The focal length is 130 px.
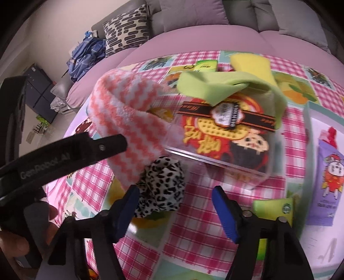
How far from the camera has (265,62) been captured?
146 mm

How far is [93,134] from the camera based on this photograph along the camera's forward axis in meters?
0.279

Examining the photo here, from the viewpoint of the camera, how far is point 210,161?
0.102 meters

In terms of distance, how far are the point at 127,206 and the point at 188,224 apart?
0.082 metres

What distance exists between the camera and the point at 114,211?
75 mm

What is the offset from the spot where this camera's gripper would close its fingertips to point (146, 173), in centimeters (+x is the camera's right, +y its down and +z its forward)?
(-3.1, -1.3, 0.9)

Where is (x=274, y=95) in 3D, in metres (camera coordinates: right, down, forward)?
(0.117, -0.067, 0.112)

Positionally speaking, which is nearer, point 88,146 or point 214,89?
point 88,146

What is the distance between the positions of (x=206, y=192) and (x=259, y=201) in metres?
0.063

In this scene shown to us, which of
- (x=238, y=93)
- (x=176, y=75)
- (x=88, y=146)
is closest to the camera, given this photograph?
(x=88, y=146)

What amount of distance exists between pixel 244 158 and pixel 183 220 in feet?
0.322

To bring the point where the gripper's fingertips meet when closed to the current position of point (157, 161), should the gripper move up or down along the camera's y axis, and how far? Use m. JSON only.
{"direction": "up", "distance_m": 0.027}

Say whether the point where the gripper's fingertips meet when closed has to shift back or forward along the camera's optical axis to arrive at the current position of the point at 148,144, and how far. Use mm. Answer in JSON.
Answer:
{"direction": "forward", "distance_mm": 34}

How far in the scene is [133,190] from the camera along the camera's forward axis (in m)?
0.103

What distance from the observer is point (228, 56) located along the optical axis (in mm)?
256

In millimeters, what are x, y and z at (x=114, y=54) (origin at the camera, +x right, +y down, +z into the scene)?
(-453, -747, 725)

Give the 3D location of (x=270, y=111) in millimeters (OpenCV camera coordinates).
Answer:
(93, -39, 98)

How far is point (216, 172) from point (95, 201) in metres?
0.204

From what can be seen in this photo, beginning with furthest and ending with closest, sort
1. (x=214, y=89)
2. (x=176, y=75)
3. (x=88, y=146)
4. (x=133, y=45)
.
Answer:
(x=133, y=45), (x=176, y=75), (x=214, y=89), (x=88, y=146)

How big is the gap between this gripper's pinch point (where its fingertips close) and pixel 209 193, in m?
0.045

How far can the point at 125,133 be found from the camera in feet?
0.466

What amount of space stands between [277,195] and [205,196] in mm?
90

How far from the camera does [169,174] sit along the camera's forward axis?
0.115 meters

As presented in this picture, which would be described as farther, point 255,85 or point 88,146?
point 255,85

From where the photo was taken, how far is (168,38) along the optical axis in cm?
52.0

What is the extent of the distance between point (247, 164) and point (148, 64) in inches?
16.70

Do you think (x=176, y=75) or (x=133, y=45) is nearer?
(x=176, y=75)
